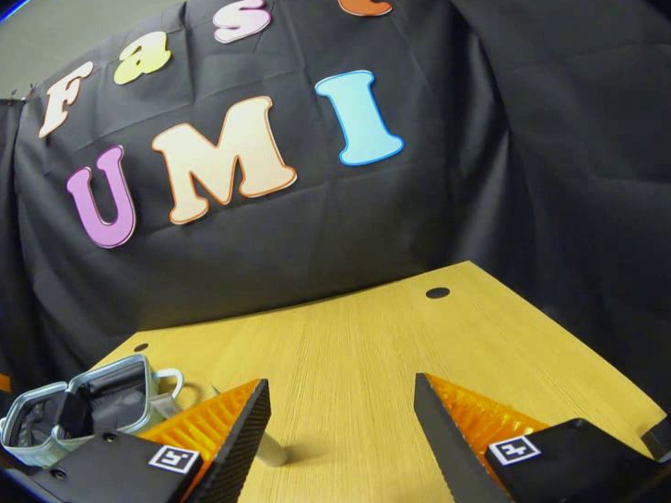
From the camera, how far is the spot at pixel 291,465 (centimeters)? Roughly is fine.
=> 28
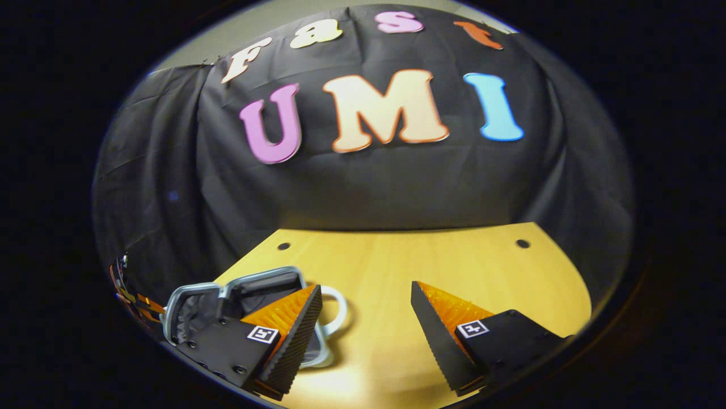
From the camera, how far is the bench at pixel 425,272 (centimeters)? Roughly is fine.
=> 43
